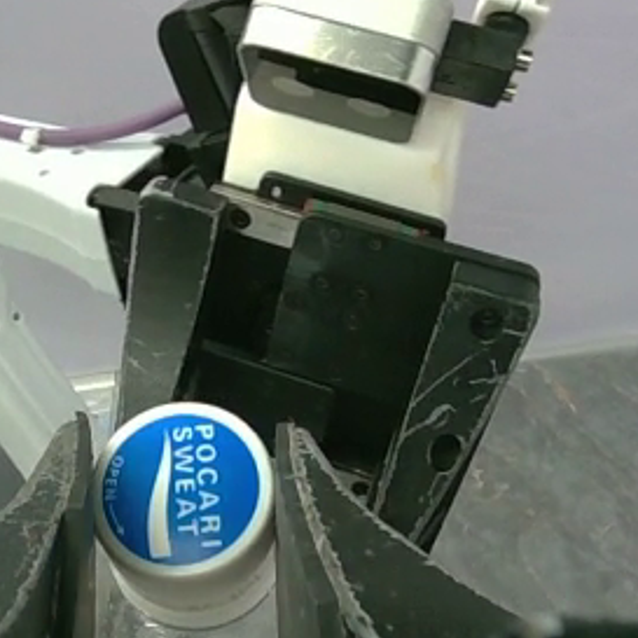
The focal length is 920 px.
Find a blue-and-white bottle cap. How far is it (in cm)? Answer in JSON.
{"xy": [181, 489], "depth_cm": 13.3}
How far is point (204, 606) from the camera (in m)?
0.14
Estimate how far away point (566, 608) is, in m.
0.67
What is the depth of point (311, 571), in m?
0.09
